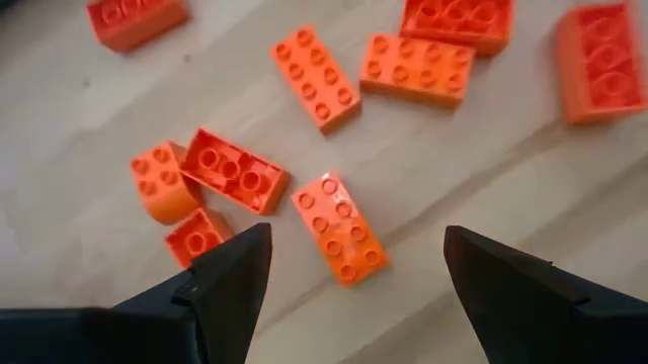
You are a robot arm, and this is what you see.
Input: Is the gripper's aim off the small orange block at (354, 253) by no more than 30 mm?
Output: nope
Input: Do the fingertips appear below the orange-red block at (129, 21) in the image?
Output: yep
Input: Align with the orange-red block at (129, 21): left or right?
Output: left
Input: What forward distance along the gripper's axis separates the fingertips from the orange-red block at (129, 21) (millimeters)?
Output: 159 mm
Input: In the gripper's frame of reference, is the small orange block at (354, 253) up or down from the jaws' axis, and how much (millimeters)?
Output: down 48 mm
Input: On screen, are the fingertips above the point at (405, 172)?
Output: nope
